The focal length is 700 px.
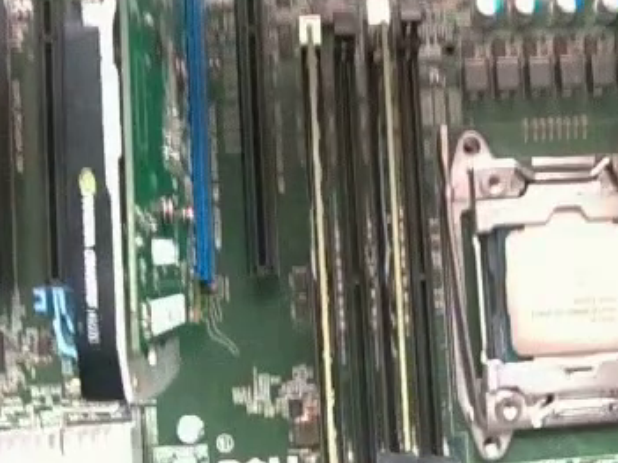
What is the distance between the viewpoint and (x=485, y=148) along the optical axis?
0.719ft

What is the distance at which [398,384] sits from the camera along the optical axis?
216mm

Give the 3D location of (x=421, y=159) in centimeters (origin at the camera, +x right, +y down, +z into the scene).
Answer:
(3.6, -2.3, 21.8)

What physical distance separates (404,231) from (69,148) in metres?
0.104

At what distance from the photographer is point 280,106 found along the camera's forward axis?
224 mm

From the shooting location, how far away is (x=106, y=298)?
0.153 metres

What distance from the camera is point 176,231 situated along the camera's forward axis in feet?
0.621

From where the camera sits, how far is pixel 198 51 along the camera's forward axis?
0.724 feet

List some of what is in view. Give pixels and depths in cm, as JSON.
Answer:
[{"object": "CPU socket", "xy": [573, 289], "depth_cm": 21.1}]

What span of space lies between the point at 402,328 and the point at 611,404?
2.75 inches

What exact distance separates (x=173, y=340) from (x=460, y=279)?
88 mm

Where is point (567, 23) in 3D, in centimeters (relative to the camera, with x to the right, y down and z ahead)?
(8.5, -6.8, 22.1)

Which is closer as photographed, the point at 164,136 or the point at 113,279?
the point at 113,279

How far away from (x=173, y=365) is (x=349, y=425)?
2.35 inches

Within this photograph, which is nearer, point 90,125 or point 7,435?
point 90,125

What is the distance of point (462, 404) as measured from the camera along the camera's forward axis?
21.6cm

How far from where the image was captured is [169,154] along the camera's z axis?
7.32 inches

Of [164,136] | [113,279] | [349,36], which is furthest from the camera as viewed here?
[349,36]
